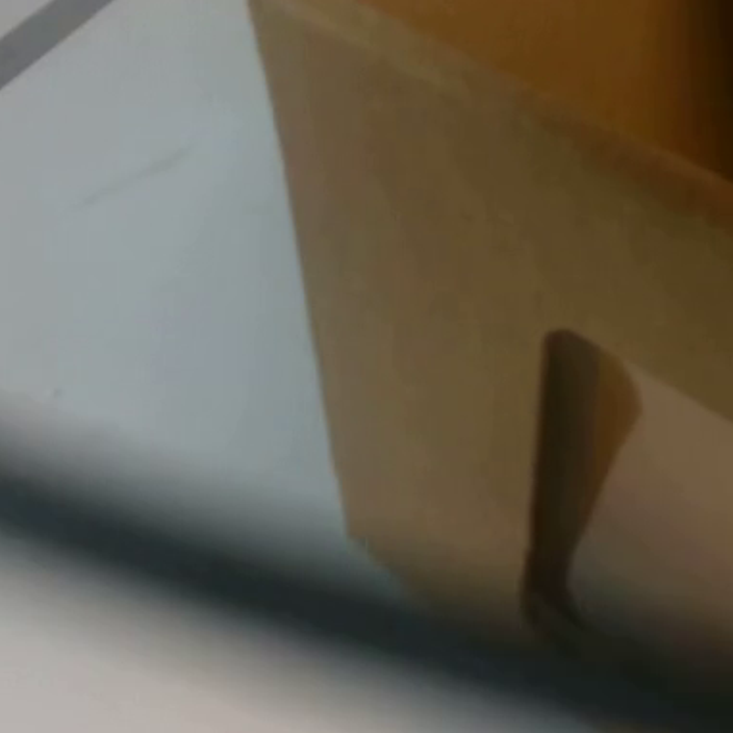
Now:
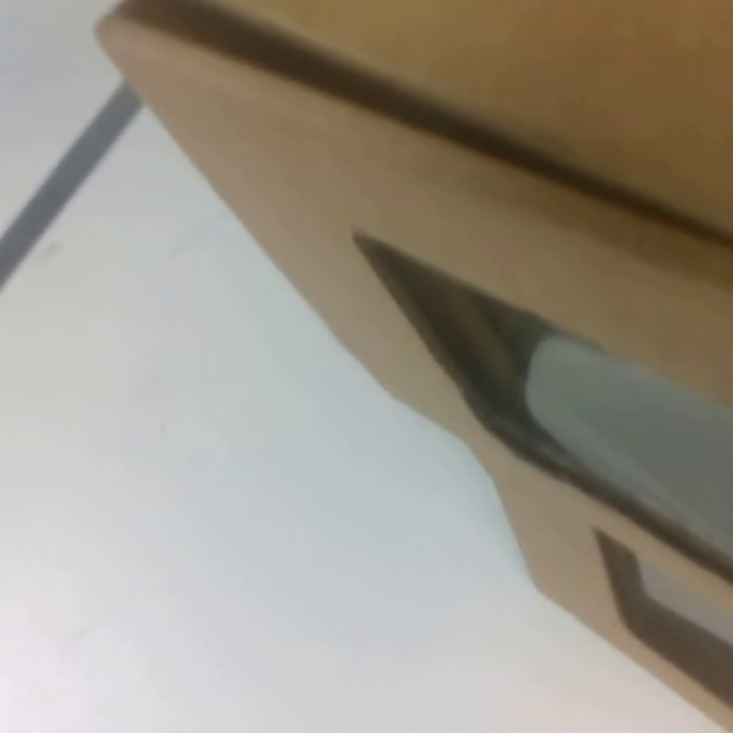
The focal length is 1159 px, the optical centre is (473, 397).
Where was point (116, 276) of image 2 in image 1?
[5, 239]
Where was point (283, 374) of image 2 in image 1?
[218, 373]
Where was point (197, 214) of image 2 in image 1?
[112, 194]
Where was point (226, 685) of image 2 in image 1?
[138, 702]
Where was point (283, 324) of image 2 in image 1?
[218, 322]
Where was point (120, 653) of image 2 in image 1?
out of view
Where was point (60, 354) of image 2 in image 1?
out of view
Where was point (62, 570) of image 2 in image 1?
out of view
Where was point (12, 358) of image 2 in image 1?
out of view
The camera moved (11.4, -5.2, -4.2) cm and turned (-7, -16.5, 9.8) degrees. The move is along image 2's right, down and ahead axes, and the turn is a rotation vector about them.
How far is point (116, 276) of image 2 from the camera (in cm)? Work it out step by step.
Same point in image 1: (5, 239)
Lens distortion: small
Without the rotation = (5, 239) rotated by (7, 16.5, -9.8) degrees = (325, 159)
Parallax in x = 325 - 116 = 209 px
Pixels from centre = 325 - 473 = -148 px
Depth = (focal length * move right - pixels from centre * move ahead) / parallax = (1159 * 11.4 - (-148) * (-4.2)) / 209 = (13212.6 - 621.6) / 209 = 12591 / 209 = 60.2 cm
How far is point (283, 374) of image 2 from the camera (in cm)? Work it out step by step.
Same point in image 1: (218, 373)
Lens distortion: small
Without the rotation = (218, 373) rotated by (7, 16.5, -9.8) degrees = (542, 247)
Parallax in x = 542 - 283 = 259 px
Pixels from centre = 542 - 473 = 69 px
Depth = (focal length * move right - pixels from centre * move ahead) / parallax = (1159 * 11.4 - 69 * (-4.2)) / 259 = (13212.6 - (-289.8)) / 259 = 13502.4 / 259 = 52.1 cm
